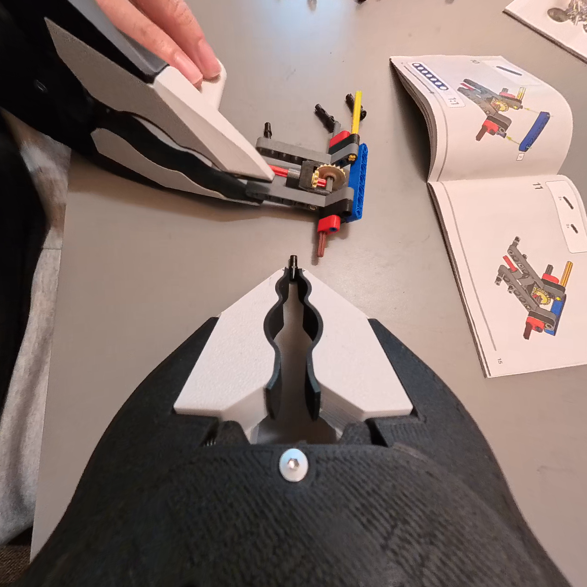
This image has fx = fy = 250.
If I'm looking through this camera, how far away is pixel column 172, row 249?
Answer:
0.157 meters
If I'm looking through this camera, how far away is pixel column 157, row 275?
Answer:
0.151 meters
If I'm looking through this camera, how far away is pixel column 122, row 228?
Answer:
0.159 meters
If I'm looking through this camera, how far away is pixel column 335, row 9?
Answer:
0.227 meters
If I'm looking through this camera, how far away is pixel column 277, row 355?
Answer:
0.079 meters
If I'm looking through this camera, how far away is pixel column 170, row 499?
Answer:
0.045 meters
